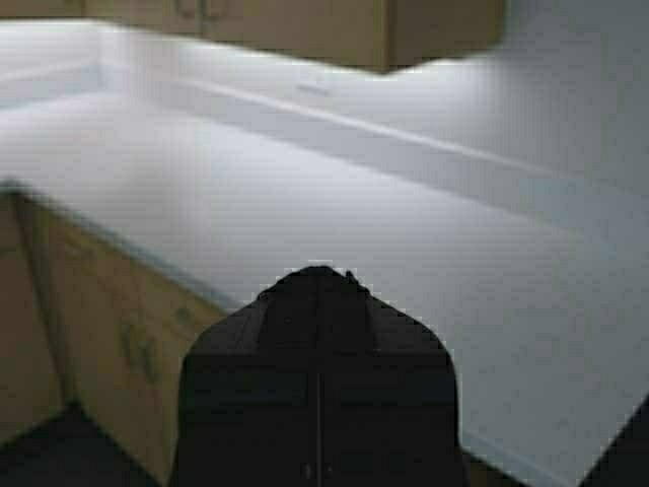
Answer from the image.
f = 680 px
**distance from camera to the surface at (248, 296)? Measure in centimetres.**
That's 101.3 cm.

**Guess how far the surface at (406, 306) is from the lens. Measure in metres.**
0.977 m from the camera.

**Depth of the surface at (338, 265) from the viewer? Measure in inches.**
Close to 43.0 in.

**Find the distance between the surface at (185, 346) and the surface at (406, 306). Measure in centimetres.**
~46.5 cm

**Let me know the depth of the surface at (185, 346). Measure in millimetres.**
I'd estimate 1237 mm.

